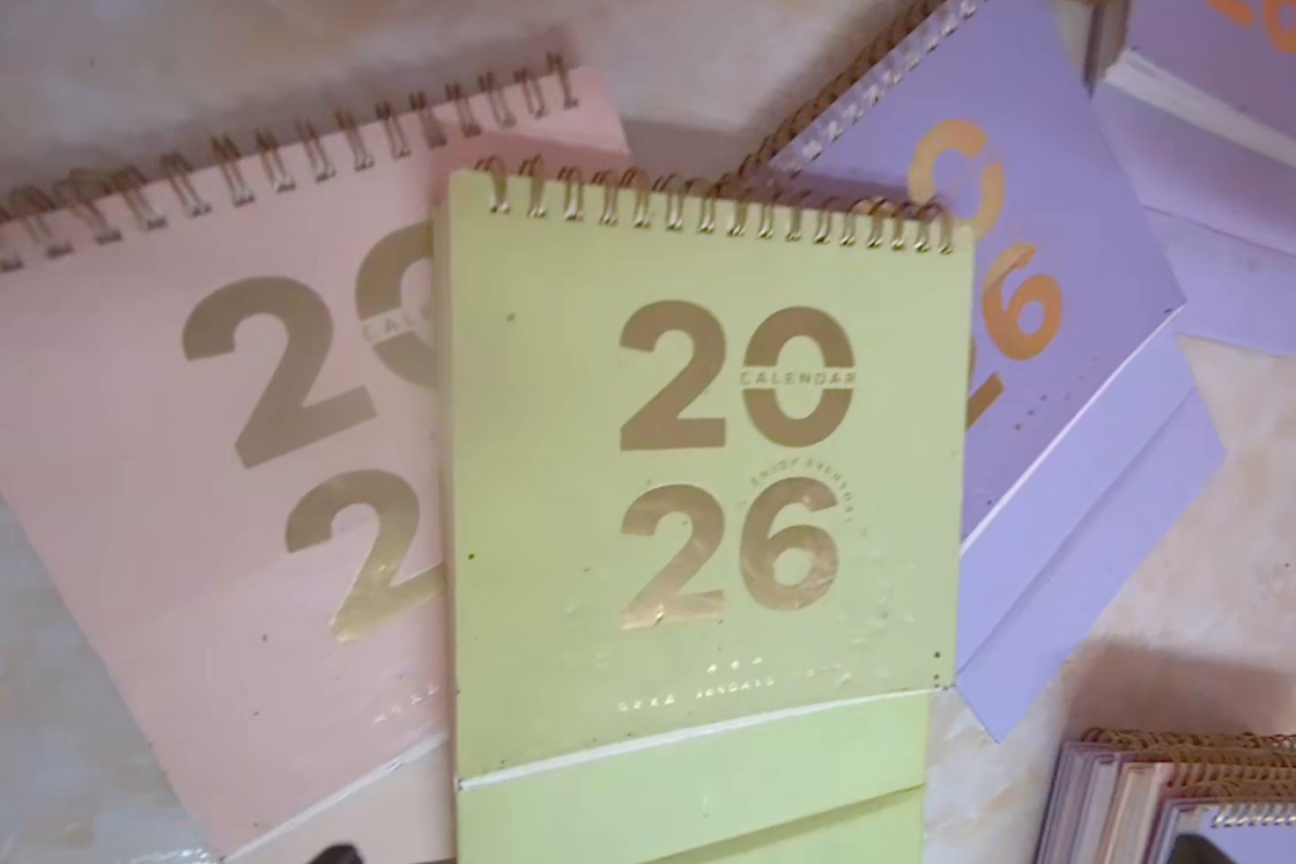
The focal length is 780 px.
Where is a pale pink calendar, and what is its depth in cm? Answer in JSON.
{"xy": [177, 323], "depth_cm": 16.8}
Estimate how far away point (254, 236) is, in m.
0.173
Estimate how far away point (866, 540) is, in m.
0.233
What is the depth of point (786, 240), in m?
0.210
